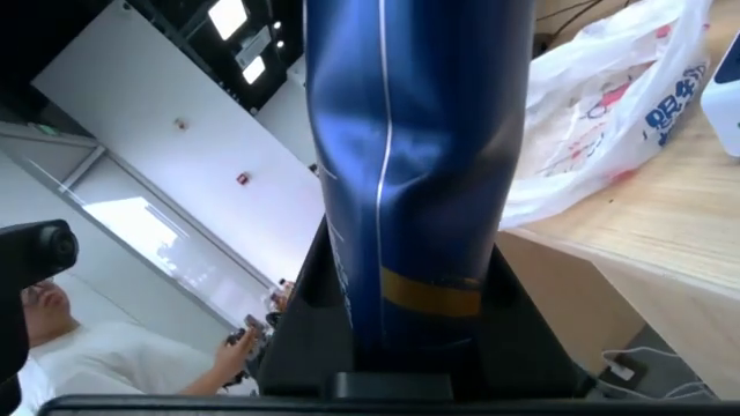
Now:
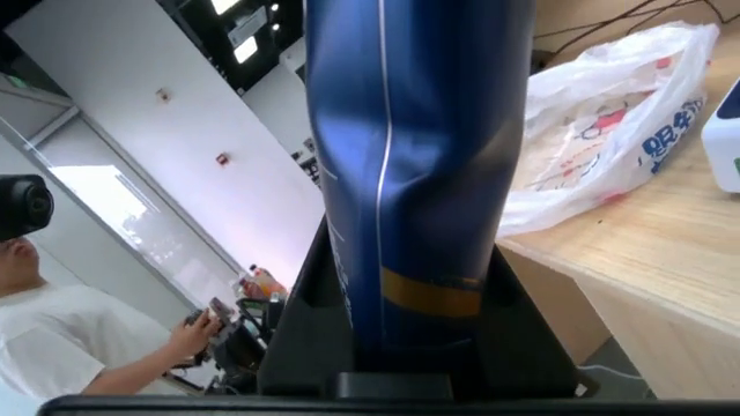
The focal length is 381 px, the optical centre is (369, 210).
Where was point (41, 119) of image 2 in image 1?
[71, 161]
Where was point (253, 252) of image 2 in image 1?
[281, 266]
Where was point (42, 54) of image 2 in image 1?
[66, 101]
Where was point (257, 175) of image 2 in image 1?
[277, 190]
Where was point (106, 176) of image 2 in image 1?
[137, 208]
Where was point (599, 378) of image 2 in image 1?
[645, 359]
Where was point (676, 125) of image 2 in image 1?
[679, 94]
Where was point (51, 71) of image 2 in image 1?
[76, 115]
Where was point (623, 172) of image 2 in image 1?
[628, 149]
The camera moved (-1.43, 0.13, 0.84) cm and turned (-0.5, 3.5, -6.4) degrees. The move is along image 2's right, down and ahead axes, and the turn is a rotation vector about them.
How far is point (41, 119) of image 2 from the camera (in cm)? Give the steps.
In image 1: (71, 161)
Lens distortion: small
Corrected for the turn = (71, 161) rotated by (0.5, -3.5, 6.4) degrees = (39, 119)
Parallax in x = 39 − 41 = -2 px, too small to triangulate
Depth by eye ≈ 290.9 cm
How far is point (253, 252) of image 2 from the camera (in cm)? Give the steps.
In image 1: (281, 266)
Lens distortion: small
Corrected for the turn = (281, 266) rotated by (0.5, -3.5, 6.4) degrees = (251, 252)
Parallax in x = 251 − 253 = -2 px, too small to triangulate
Depth by eye ≈ 373.9 cm
